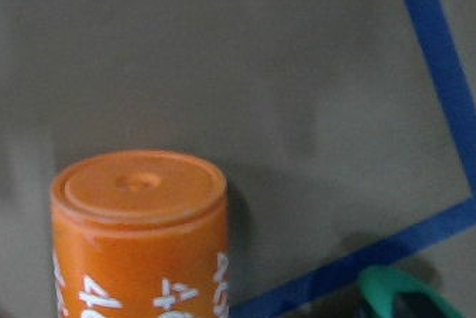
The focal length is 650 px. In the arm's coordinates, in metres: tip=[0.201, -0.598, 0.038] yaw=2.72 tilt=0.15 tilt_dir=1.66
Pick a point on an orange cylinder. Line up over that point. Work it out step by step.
Orange cylinder: pixel (140, 214)
Going straight down, the gripper lands at: (192, 302)
Offset right in the picture ≈ -0.013 m
Offset up in the picture ≈ 0.024 m
Picture right, in the arm's axes = (cos(yaw), sin(yaw)) = (cos(2.72), sin(2.72)) = (-0.912, 0.409)
Picture up, in the arm's axes = (-sin(yaw), cos(yaw)) = (-0.409, -0.912)
Move = offset right × picture right + offset up × picture up = -0.013 × (-0.912, 0.409) + 0.024 × (-0.409, -0.912) = (0.002, -0.027) m
Target = tip + move = (0.201, -0.598) + (0.002, -0.027) = (0.203, -0.625) m
Distance to move = √(0.002² + (-0.027)²) = 0.027 m
Lined up before moving (within 0.02 m)? 0.027 ≥ 0.02, so no
